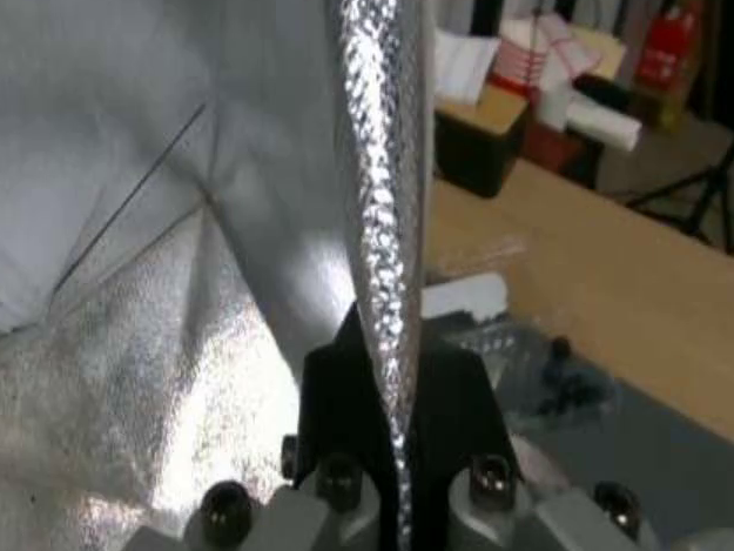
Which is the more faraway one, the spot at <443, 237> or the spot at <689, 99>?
That's the spot at <689, 99>.

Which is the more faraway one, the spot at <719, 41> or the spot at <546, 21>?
That's the spot at <719, 41>.

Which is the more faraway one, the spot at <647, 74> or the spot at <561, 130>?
That's the spot at <647, 74>.

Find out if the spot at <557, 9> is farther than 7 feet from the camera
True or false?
false

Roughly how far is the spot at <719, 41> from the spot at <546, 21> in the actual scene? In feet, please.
5.0 feet

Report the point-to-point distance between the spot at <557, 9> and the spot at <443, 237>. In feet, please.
Looks like 2.7 feet.

